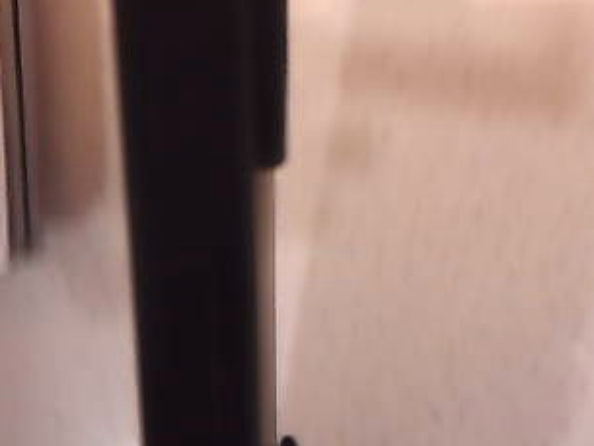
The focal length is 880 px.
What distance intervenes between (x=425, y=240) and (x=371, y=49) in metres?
0.041

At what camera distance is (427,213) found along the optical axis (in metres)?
0.184

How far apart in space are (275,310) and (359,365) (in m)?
0.021

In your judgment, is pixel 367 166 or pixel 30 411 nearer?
pixel 367 166

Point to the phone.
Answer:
[191,59]

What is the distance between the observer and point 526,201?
179 mm

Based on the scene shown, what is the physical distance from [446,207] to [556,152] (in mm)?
24

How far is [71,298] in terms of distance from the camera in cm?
20.6

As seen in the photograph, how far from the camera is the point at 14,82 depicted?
0.185 m

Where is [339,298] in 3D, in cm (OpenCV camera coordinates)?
(0.9, 1.6, 19.1)

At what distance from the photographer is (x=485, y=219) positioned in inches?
7.13

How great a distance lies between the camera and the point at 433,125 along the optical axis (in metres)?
0.181

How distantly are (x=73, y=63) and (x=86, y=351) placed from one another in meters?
0.066

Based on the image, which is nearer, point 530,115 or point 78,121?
point 530,115

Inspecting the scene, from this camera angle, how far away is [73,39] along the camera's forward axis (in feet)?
0.648

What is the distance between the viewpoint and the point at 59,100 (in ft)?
0.655

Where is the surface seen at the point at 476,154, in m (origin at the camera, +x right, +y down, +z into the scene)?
(0.037, -0.014, 0.180)
